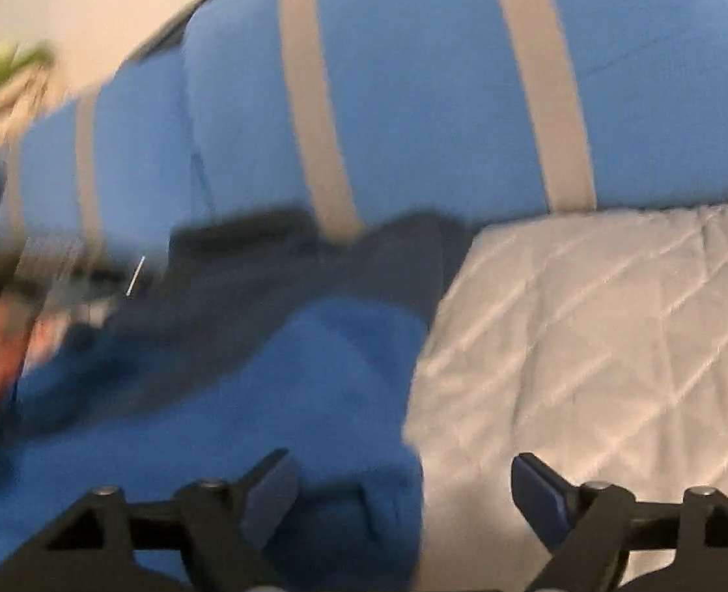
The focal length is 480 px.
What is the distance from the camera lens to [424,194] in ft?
1.370

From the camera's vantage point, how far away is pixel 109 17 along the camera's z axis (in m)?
0.838

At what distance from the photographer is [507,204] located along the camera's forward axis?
393 millimetres

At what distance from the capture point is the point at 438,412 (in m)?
0.260

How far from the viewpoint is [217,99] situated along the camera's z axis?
0.483 m

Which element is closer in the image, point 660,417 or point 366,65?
point 660,417

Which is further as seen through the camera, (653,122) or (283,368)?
(653,122)

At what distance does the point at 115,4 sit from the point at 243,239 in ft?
2.707

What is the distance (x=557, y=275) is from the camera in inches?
11.71

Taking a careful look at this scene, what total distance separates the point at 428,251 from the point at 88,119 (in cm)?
54.9

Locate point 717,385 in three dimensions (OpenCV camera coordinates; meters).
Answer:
(0.174, 0.040, 0.190)

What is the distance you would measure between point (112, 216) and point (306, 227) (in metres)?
0.316

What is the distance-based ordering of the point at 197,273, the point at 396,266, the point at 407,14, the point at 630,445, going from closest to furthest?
the point at 630,445
the point at 396,266
the point at 407,14
the point at 197,273

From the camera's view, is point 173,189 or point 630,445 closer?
point 630,445

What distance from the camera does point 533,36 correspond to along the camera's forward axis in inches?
12.89

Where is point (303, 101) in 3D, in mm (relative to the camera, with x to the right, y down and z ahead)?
(-59, -185, 434)

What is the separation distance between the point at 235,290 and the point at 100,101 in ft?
1.328

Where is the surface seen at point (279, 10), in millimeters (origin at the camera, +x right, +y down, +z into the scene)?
(-90, -288, 423)

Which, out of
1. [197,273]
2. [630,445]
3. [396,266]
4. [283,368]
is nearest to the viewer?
[630,445]

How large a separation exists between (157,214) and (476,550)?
530 mm

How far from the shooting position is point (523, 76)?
34.2 centimetres

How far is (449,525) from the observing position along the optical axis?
0.193 meters

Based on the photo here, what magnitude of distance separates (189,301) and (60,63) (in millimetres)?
1010
